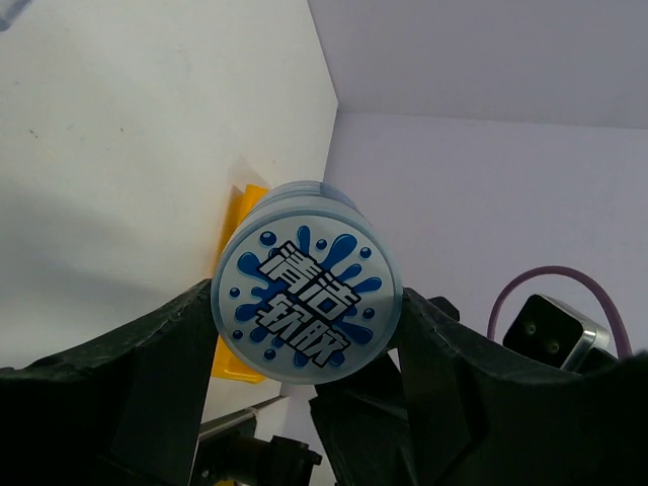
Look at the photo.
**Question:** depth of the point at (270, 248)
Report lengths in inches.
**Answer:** 4.8

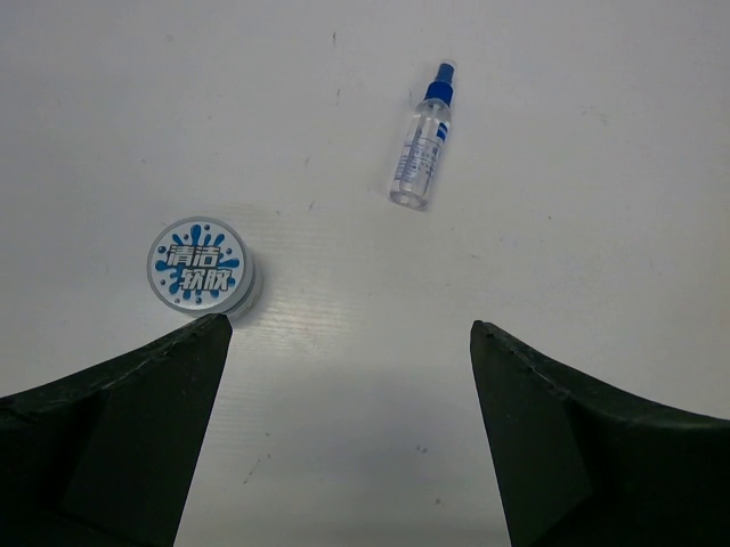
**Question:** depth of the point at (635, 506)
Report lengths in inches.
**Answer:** 2.4

